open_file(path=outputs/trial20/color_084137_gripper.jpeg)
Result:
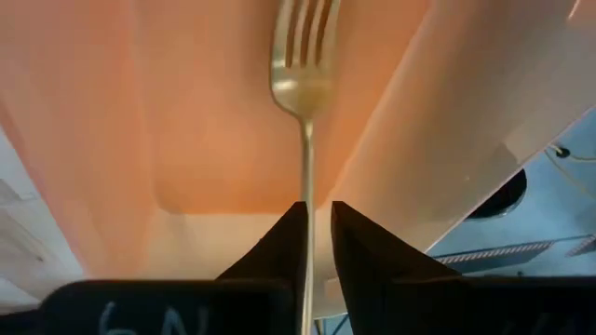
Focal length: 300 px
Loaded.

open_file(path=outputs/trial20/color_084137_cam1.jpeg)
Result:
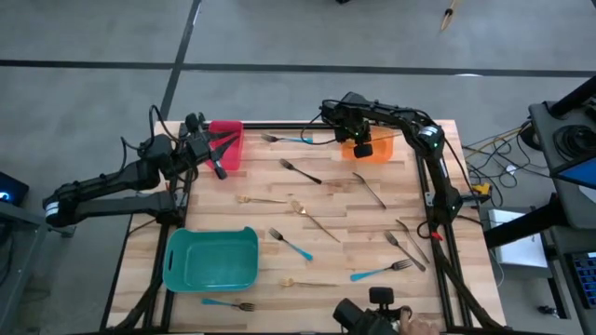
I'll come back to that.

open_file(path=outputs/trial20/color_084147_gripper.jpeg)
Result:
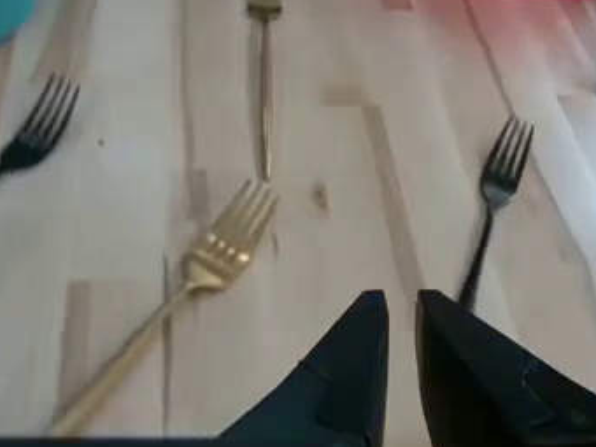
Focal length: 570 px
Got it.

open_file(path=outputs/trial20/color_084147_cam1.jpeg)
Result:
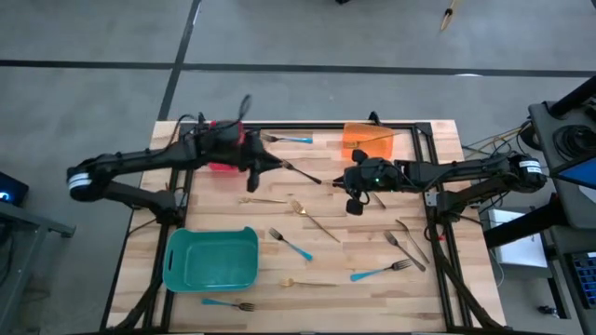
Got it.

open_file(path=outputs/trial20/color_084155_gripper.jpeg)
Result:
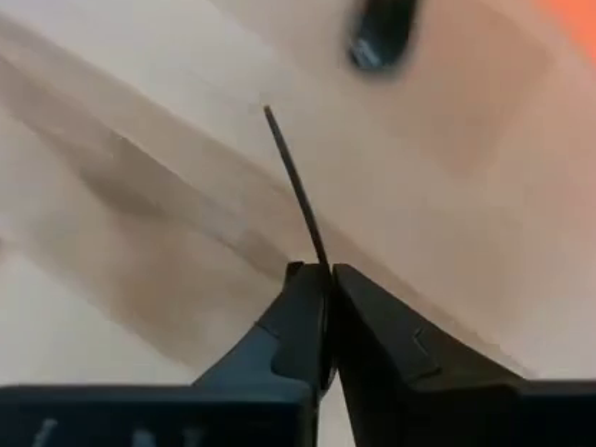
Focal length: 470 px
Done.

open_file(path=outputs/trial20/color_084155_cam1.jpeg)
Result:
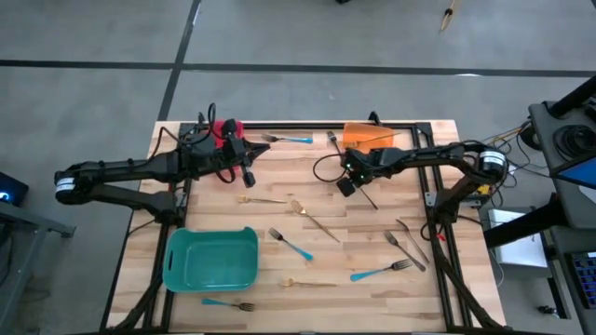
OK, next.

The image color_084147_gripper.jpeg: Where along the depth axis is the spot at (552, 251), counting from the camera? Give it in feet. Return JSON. {"value_ft": 1.0}
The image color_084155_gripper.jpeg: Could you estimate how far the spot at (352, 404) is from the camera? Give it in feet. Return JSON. {"value_ft": 0.3}
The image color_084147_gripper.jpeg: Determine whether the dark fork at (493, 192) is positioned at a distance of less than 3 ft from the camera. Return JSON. {"value": true}
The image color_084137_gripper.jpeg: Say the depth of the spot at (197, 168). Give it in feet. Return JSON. {"value_ft": 0.5}
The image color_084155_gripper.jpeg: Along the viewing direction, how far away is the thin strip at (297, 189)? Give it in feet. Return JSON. {"value_ft": 0.4}
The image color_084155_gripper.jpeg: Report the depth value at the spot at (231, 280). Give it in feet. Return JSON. {"value_ft": 0.4}
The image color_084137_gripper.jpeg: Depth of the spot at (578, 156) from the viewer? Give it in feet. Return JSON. {"value_ft": 6.3}
